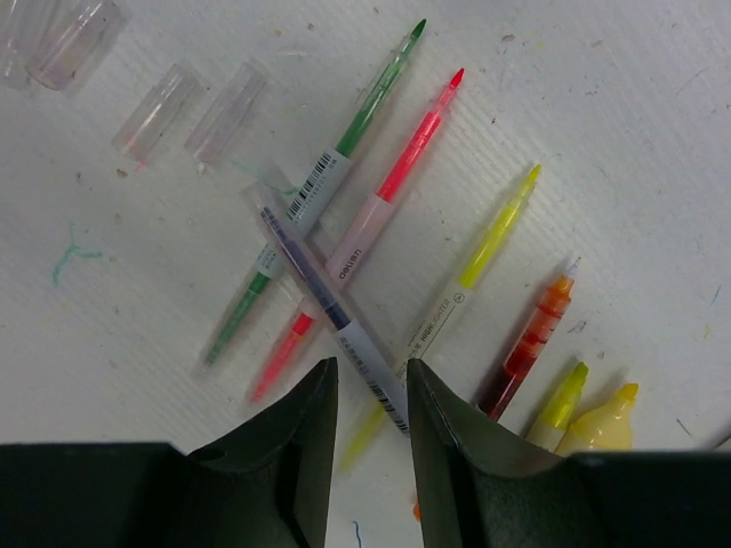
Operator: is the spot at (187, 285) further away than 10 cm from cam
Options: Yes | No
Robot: Yes
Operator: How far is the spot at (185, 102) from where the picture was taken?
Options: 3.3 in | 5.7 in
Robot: 5.7 in
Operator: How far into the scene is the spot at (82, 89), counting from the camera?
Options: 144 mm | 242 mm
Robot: 144 mm
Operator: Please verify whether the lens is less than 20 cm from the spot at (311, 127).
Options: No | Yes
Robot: Yes
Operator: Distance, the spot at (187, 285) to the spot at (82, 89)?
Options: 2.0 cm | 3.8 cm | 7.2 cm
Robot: 7.2 cm
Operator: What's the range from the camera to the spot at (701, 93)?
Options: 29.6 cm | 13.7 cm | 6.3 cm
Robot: 13.7 cm
